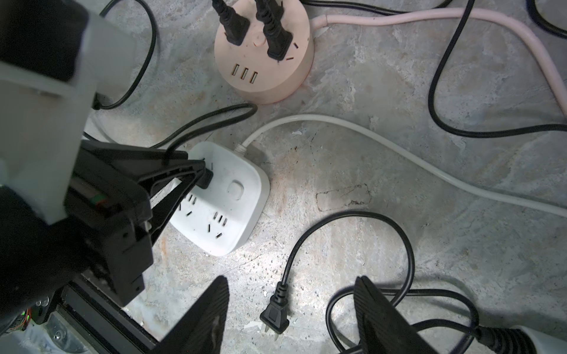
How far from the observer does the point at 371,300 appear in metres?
0.081

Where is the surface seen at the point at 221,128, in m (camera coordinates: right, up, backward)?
(-0.084, 0.055, -0.249)

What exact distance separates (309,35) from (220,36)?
10.2 cm

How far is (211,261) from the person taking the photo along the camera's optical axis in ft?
0.779

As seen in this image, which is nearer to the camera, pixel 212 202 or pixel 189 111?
pixel 212 202

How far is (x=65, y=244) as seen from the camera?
100 millimetres

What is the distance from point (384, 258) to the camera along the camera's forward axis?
7.79 inches

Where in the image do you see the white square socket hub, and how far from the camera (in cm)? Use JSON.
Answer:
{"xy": [248, 203], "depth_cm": 20.1}

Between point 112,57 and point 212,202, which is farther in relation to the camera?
point 212,202

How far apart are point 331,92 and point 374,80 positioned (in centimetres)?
4.5

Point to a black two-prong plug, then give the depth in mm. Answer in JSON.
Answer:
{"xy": [204, 179], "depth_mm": 208}

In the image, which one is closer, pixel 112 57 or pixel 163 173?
pixel 112 57

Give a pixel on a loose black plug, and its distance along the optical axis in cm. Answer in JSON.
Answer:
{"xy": [275, 319], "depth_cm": 19.8}

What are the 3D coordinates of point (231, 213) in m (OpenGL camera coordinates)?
(-0.057, -0.037, -0.204)

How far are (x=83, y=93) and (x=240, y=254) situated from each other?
7.45 inches

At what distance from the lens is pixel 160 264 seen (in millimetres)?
253

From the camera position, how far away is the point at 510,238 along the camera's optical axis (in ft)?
0.581

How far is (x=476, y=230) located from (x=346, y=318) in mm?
145

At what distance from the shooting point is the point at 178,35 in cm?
27.5

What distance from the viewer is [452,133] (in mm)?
193
